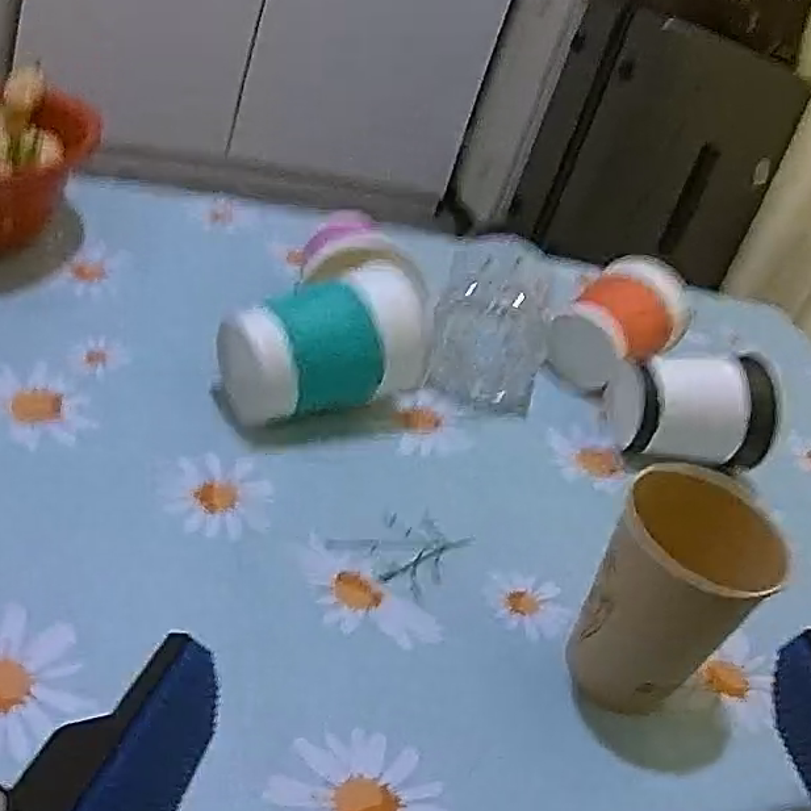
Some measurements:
Taking min over x of the image's centre point and the brown paper cup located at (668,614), which would be picked, the centre or the object?
the centre
If the camera pans right, will the brown paper cup drift toward the middle of the frame?
yes
